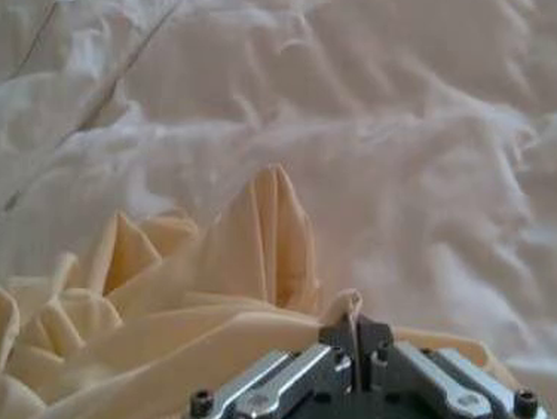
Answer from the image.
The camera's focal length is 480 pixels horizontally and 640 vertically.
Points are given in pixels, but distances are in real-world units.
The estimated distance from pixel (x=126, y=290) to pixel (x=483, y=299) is 9.3 in.
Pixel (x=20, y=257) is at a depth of 20.1 in.
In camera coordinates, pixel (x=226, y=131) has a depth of 20.9 in.
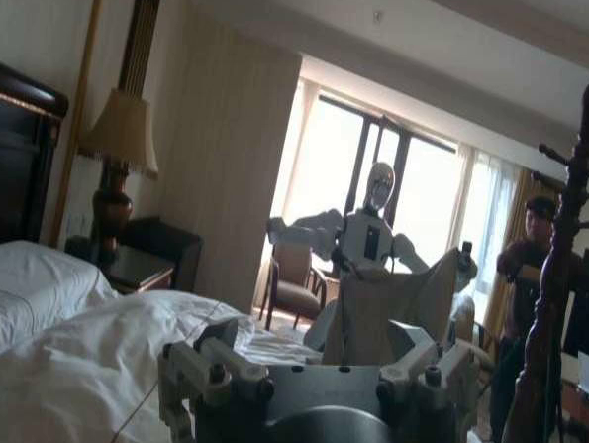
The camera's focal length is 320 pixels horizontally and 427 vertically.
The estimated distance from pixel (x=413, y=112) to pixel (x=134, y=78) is 115.7 in.
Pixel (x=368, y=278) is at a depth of 56.1 in.
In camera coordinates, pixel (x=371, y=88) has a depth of 139.9 in.
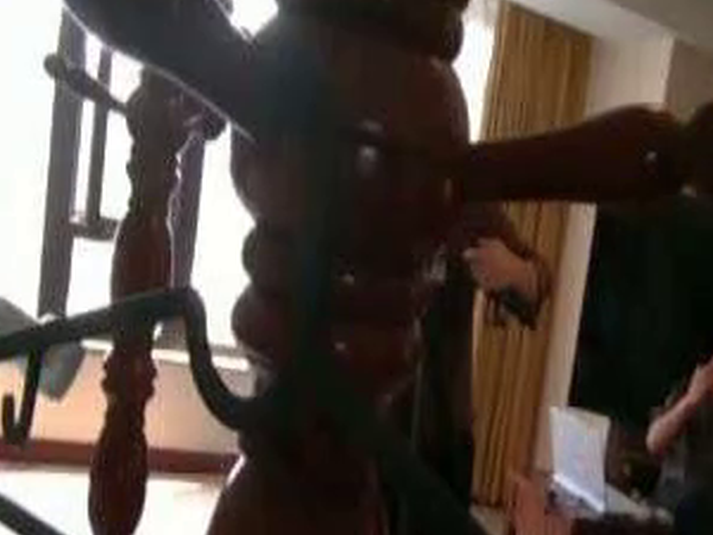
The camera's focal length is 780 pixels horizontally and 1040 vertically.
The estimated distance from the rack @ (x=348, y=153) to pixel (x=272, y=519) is 4.2 in.
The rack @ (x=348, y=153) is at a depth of 10.8 in.
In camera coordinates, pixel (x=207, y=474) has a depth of 176.3 in.
